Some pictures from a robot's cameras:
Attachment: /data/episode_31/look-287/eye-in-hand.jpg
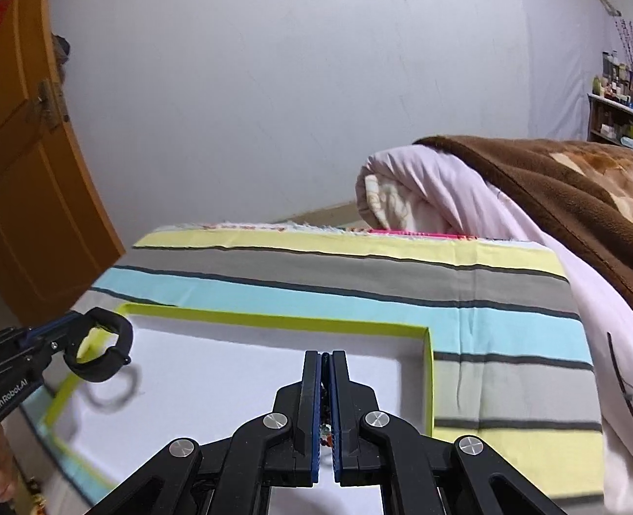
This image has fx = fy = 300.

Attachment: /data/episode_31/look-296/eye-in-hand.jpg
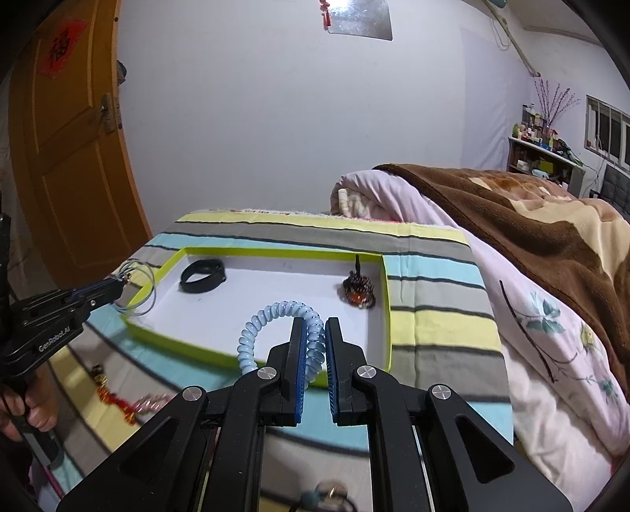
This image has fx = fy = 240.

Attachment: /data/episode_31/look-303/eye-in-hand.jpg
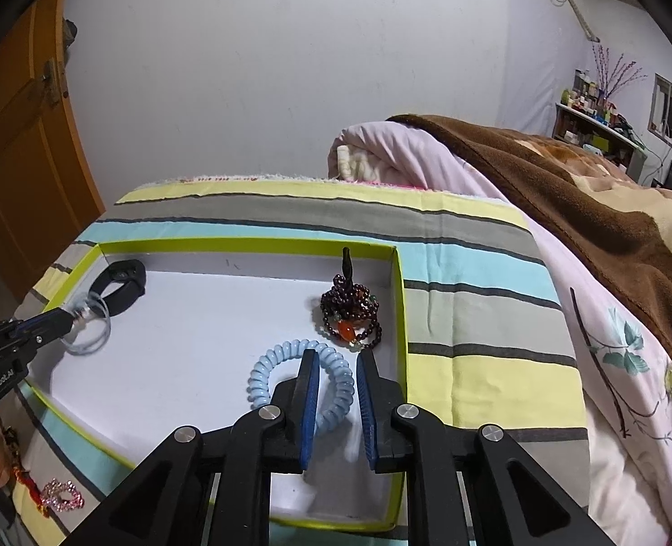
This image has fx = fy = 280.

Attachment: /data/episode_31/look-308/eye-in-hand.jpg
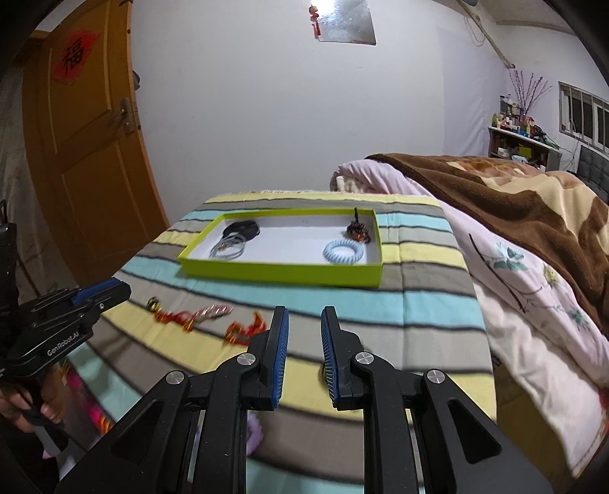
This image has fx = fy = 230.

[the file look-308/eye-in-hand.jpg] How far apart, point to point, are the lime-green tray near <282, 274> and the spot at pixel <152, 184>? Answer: Approx. 1008mm.
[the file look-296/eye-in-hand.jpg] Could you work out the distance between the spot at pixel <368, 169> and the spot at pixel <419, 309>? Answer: Approx. 1286mm.
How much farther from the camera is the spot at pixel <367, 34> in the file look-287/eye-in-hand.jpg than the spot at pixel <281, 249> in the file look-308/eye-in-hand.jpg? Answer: 589mm.
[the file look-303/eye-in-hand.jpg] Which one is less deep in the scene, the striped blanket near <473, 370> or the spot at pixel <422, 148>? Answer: The striped blanket near <473, 370>.
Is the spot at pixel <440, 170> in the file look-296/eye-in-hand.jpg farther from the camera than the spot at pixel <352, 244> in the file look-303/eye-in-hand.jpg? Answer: Yes.
